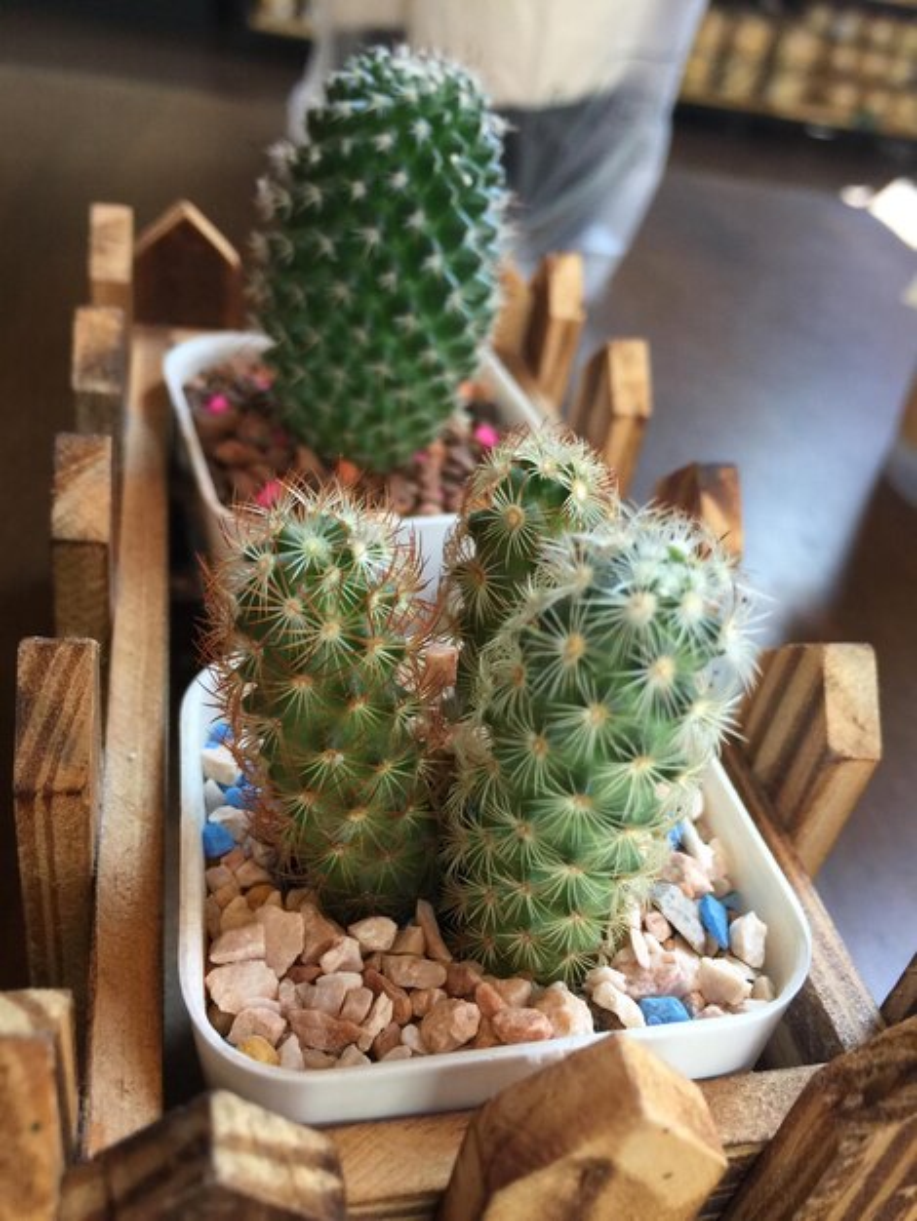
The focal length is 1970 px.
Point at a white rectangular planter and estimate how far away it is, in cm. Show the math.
Location: (488, 1063)
Edges: (184, 993), (804, 976)
Size in the image = sqrt((804 - 184)^2 + (993 - 976)^2) = 620 px
Actual size: about 6.3 cm
Distance from the camera = focal length * actual size / size in the image = 1970 * 6.3 / 620 = 20.0 cm
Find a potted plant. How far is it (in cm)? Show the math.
Location: (498, 816)
Edges: (369, 1114), (586, 453)
Size in the image = sqrt((586 - 369)^2 + (1114 - 453)^2) = 696 px
Actual size: about 7.1 cm
Distance from the camera = focal length * actual size / size in the image = 1970 * 7.1 / 696 = 20.1 cm
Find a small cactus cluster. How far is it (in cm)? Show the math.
Location: (588, 740)
Edges: (498, 970), (674, 513)
Size in the image = sqrt((674 - 498)^2 + (970 - 513)^2) = 490 px
Actual size: about 4.6 cm
Distance from the camera = focal length * actual size / size in the image = 1970 * 4.6 / 490 = 18.5 cm
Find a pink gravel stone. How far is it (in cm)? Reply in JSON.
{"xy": [322, 1030], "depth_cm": 20.4}
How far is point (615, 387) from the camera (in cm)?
29.5
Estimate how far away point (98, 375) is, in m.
0.271
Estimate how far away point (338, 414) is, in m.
0.291
